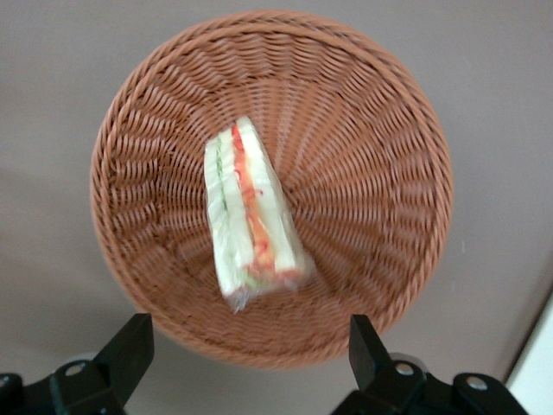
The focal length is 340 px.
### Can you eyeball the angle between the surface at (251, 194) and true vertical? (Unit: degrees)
42 degrees

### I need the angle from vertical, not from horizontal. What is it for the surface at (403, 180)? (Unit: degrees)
27 degrees

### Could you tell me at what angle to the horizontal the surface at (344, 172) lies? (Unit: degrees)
3 degrees

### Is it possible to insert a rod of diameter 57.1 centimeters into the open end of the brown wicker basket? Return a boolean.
false

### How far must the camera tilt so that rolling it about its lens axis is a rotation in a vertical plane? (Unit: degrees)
77 degrees

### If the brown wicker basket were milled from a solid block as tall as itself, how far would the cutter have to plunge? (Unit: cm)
4.3 centimeters

